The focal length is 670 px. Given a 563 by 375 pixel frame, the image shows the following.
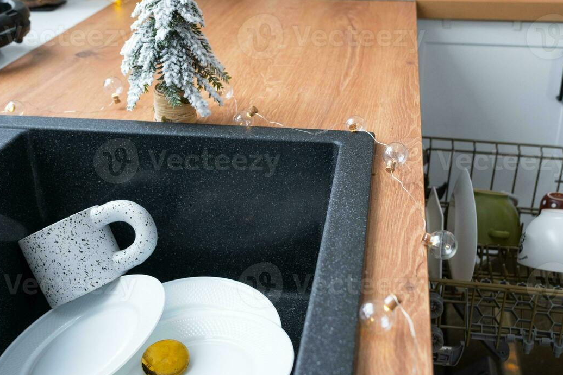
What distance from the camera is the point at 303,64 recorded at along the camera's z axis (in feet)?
3.88

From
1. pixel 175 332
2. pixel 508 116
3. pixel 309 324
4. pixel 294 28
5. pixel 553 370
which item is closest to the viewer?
pixel 309 324

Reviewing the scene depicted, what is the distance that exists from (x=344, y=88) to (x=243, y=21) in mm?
491

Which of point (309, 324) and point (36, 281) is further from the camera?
point (36, 281)

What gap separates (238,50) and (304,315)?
60 cm

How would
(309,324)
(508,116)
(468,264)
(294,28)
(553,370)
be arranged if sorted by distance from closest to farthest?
(309,324) → (468,264) → (553,370) → (294,28) → (508,116)

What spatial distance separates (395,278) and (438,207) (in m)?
0.43

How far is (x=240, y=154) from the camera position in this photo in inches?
33.6

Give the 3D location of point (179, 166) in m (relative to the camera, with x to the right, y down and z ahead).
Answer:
(-0.13, -0.03, 0.87)

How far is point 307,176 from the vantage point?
85 cm

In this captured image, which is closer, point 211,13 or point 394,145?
point 394,145

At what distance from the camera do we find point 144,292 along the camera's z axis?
79 cm

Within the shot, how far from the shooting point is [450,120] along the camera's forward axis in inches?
67.0

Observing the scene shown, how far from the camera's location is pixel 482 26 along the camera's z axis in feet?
5.17

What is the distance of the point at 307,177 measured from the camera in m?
0.85

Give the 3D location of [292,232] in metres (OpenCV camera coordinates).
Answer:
(0.01, 0.06, 0.88)

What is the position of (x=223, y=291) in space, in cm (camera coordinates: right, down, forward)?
(-7, 13, 83)

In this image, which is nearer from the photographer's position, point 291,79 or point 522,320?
point 522,320

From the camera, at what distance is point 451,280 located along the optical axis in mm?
819

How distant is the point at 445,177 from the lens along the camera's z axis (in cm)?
177

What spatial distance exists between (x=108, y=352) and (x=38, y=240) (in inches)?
6.6

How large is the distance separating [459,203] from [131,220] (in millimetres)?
496

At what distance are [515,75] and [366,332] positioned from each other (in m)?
1.25
